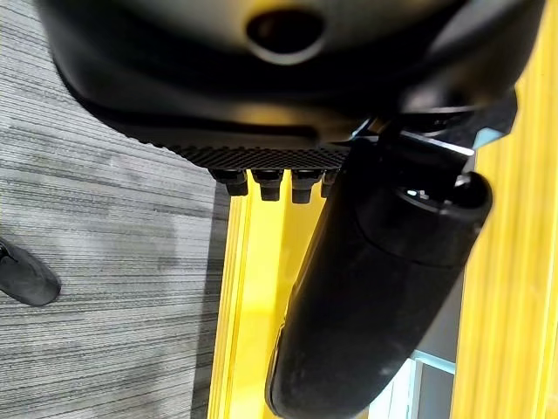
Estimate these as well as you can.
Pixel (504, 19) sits 36 mm from the camera.
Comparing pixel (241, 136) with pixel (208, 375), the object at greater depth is pixel (208, 375).
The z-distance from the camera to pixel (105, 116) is 55 mm.
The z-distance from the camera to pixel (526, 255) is 182 mm.
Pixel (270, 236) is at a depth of 541 mm.
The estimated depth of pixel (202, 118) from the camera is 54 mm.
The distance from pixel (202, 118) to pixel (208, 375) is 800 mm.
